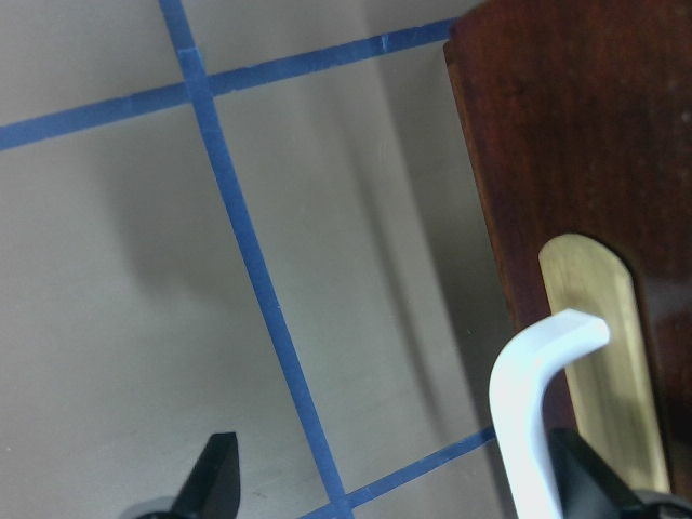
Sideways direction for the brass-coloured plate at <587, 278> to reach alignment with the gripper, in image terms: left.
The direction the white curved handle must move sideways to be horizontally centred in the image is left.
